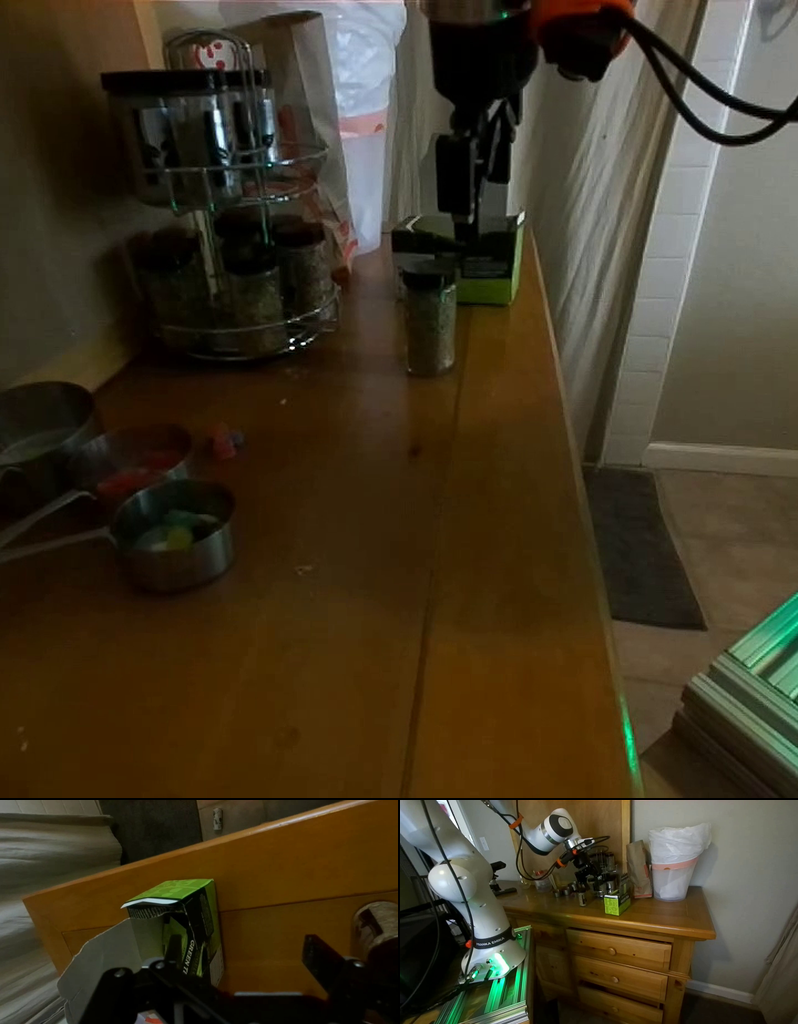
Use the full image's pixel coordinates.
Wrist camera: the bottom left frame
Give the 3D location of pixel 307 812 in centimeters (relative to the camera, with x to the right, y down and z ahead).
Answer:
(10.6, -9.9, 22.5)

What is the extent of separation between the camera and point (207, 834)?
1.199m

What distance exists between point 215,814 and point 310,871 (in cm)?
100.7

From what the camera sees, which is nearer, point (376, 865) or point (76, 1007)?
point (76, 1007)

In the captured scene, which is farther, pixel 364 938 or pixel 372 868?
pixel 372 868

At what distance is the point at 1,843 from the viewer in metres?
0.824

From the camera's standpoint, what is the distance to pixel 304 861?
233 mm

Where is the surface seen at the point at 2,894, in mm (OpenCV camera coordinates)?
(-705, -68, 816)

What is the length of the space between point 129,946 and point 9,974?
86.8 cm

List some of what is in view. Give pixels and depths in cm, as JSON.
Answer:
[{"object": "green sachet", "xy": [175, 929], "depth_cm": 27.6}]

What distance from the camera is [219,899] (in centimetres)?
28.7

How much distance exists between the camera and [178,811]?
3.950ft

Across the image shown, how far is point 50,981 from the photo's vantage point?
96.0cm

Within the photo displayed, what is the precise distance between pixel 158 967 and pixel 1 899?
982 mm

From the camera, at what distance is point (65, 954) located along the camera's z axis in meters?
0.468

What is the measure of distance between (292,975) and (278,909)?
8.6 centimetres

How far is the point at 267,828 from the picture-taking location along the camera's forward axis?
238 mm

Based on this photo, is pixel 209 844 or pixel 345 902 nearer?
pixel 345 902
